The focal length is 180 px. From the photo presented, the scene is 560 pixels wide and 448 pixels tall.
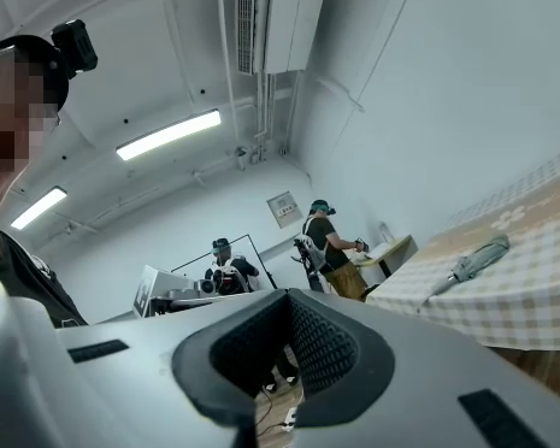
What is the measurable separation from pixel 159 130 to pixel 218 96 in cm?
99.7

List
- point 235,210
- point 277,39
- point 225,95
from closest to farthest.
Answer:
1. point 277,39
2. point 225,95
3. point 235,210

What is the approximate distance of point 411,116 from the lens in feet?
3.597

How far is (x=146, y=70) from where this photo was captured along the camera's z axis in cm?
131.9

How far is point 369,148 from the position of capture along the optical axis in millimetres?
1698

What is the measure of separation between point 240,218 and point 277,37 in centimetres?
254.0

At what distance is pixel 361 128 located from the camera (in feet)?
5.369

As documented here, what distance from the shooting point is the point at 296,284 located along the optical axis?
9.376 ft

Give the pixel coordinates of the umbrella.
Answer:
(481, 259)

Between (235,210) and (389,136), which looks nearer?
(389,136)

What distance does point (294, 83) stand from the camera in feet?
6.538

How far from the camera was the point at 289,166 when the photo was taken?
337.2cm

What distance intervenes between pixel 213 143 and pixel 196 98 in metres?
0.863

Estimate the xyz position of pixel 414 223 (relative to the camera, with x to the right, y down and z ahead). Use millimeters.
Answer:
(1379, 29, 1606)

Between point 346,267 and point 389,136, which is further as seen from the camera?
point 346,267

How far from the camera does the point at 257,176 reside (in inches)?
128.02

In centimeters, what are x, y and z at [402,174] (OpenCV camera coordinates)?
(117.3, -45.0, 147.6)

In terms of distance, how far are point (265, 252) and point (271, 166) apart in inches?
62.77
